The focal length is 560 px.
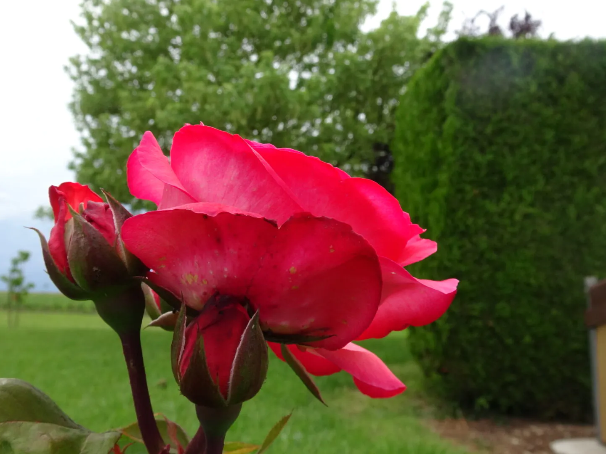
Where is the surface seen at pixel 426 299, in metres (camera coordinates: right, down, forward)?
(0.08, 0.05, 0.37)

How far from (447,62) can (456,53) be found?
0.33 feet

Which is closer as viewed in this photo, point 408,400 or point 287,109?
point 408,400

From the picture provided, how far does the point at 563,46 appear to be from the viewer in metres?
4.69

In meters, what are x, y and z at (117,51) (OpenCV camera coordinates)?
(-3.54, -3.36, 10.65)

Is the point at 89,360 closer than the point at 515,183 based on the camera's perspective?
No

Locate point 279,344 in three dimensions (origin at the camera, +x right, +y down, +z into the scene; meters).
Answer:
(-0.02, 0.09, 0.41)

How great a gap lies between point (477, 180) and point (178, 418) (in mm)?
2926

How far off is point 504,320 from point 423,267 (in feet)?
2.56

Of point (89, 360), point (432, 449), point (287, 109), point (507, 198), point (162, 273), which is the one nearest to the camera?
point (162, 273)

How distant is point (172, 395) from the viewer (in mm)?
4952

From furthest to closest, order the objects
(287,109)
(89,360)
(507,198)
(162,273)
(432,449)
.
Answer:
1. (287,109)
2. (89,360)
3. (507,198)
4. (432,449)
5. (162,273)

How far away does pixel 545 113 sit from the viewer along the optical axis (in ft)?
14.9

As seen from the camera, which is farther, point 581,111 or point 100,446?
point 581,111

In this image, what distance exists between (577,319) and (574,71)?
6.68 ft

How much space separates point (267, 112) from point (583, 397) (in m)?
6.17

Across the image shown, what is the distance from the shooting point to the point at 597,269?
14.7 feet

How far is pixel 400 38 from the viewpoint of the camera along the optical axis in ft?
34.0

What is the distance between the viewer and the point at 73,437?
350 millimetres

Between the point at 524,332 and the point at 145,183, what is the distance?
4538 millimetres

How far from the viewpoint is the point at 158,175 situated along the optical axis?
0.33 m

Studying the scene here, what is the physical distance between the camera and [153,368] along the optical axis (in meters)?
6.23

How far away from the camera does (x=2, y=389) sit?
0.36m
